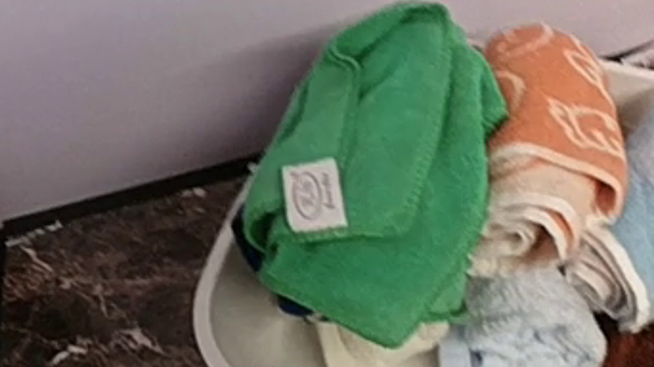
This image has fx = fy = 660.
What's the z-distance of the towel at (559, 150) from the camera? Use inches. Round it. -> 11 inches
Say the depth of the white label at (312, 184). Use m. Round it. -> 0.29 metres
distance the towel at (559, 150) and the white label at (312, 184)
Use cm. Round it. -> 12 centimetres
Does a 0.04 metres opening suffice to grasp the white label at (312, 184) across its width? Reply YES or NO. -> YES
